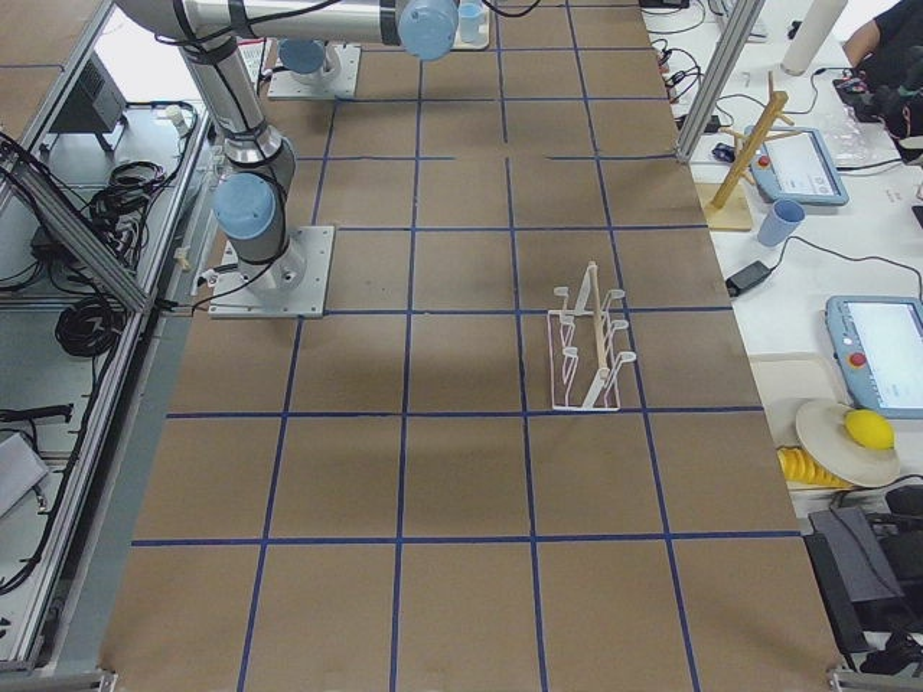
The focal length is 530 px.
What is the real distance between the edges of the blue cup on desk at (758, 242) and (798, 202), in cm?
12.6
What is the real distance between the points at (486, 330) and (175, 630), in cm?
77.6
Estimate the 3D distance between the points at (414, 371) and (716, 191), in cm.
95.7
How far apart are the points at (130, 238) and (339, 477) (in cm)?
168.4
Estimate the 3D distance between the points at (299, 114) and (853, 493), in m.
1.61
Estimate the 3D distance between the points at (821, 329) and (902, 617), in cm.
61.0
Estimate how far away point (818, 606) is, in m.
0.89
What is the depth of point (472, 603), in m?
0.89
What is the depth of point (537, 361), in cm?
112.2
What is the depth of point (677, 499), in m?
0.98
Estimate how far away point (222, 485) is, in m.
1.00
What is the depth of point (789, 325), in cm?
125.5
